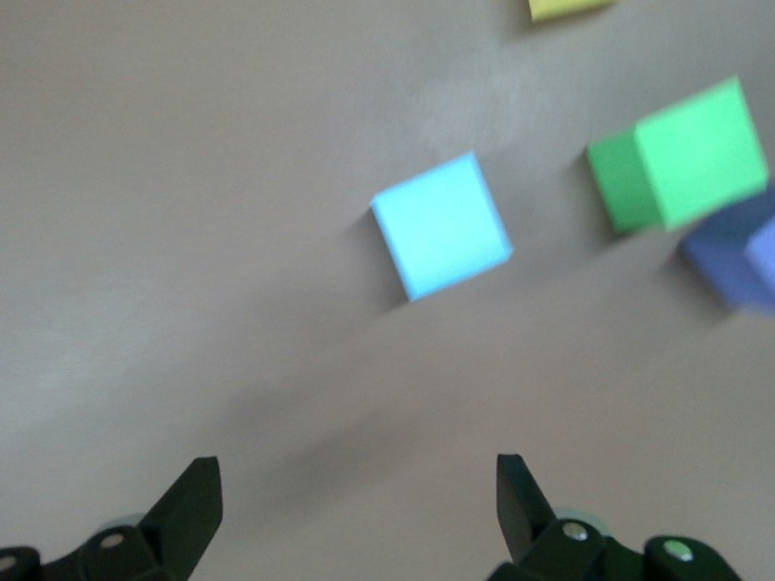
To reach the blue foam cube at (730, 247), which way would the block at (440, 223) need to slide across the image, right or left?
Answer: right
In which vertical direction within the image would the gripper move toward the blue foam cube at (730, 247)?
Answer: up
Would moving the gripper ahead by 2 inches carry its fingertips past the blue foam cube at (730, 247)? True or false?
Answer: false
